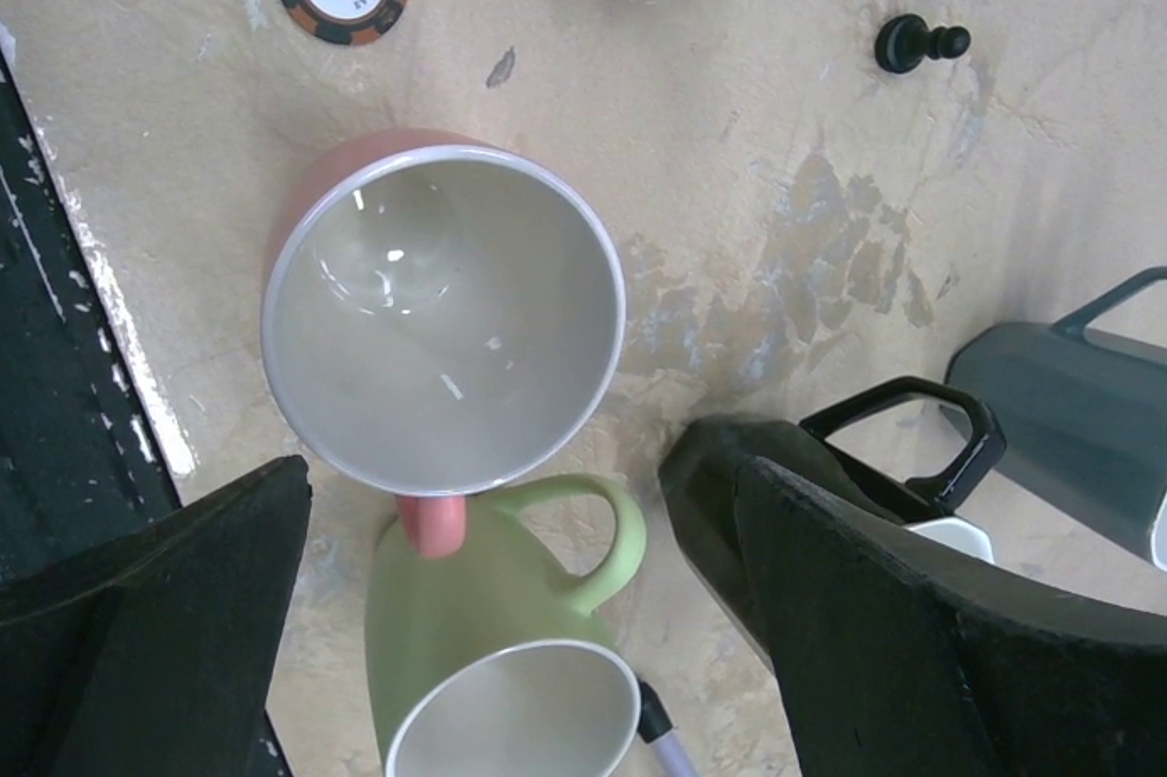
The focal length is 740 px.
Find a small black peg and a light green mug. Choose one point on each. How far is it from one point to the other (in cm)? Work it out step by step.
Small black peg: at (908, 42), depth ≈ 27.5 cm
Light green mug: at (505, 700), depth ≈ 27.4 cm
Offset across the image ≈ 29.1 cm
Depth offset = 27.5 - 27.4 = 0.1 cm
Straight-line distance = √(offset across the image² + depth offset²) = √(29.1² + 0.1²) = 29.1 cm
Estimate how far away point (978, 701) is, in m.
0.067
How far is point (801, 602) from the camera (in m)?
0.110
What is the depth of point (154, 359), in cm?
24.1
